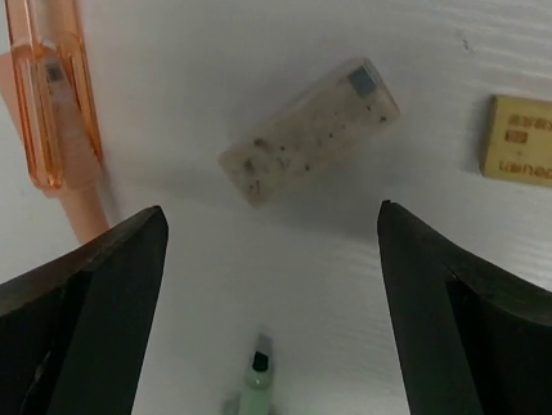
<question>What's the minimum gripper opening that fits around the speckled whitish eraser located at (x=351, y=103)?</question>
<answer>It measures about 0.8 inches.</answer>
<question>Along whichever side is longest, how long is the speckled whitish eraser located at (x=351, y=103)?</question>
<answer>Around 2.3 inches, longest side.</answer>
